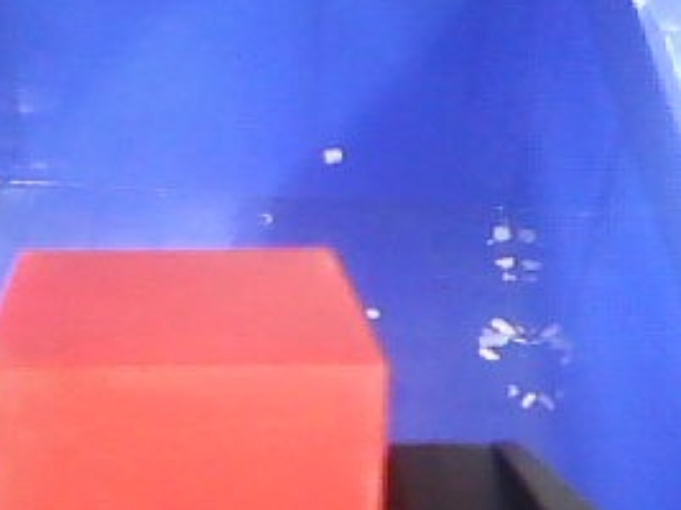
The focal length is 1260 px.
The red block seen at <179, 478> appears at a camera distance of 11 centimeters.
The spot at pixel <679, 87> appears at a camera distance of 36 centimeters.
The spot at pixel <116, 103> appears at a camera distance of 55 centimeters.
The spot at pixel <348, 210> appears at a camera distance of 58 centimeters.
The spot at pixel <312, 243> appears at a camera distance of 56 centimeters.
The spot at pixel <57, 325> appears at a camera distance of 11 centimeters.
